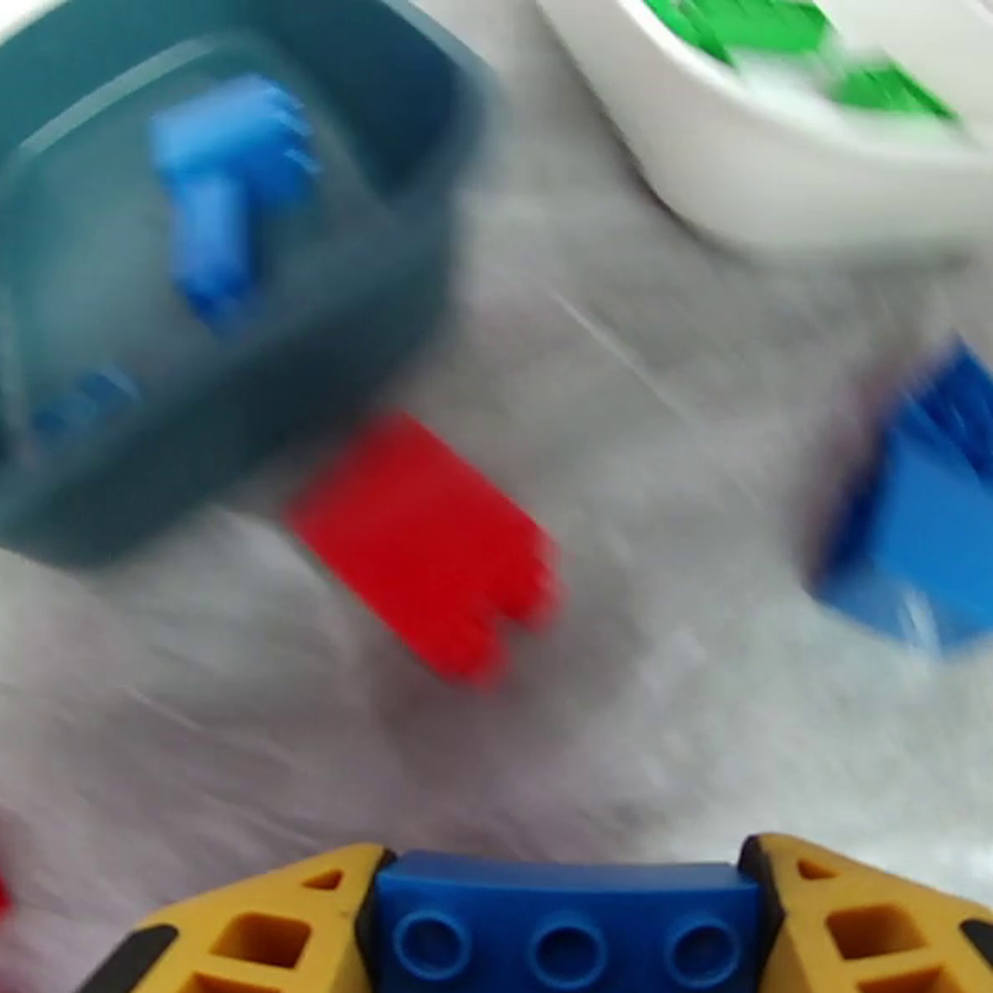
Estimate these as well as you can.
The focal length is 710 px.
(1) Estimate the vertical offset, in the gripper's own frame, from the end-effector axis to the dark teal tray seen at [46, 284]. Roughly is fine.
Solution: 8 cm up
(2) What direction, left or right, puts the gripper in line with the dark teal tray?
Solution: left
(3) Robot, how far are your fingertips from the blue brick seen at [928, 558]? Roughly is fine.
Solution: 9 cm
